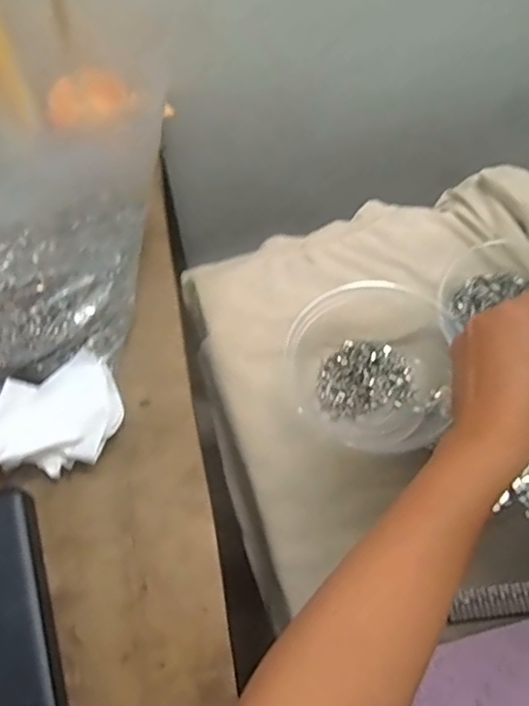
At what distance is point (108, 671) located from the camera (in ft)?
1.204

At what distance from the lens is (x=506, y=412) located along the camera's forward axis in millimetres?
327

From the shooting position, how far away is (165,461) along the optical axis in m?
0.420

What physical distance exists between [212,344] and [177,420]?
0.088 meters

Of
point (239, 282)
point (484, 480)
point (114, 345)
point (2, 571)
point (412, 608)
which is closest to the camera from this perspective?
point (412, 608)

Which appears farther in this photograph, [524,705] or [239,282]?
[239,282]

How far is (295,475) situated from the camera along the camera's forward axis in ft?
1.459

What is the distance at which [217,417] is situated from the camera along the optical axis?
518 mm

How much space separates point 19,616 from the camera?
358mm

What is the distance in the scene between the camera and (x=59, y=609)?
0.381m

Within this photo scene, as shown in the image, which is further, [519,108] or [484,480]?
[519,108]

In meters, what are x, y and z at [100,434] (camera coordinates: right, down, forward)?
(-0.110, 0.054, 0.396)

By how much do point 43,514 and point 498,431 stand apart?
0.298 meters

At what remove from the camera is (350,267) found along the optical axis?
525 mm

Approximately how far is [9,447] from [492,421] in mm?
292

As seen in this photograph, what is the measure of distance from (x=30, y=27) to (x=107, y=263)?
0.200 meters

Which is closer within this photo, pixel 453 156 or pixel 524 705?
pixel 524 705

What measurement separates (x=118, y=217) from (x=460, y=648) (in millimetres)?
391

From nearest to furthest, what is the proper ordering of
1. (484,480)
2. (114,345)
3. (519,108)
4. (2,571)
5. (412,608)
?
(412,608), (484,480), (2,571), (114,345), (519,108)

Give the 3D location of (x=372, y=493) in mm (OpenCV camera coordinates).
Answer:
(78, 102, 429)

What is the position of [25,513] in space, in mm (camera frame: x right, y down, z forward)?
(-157, 105, 390)

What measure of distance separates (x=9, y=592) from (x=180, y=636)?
0.108 m

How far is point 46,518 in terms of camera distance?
404 millimetres
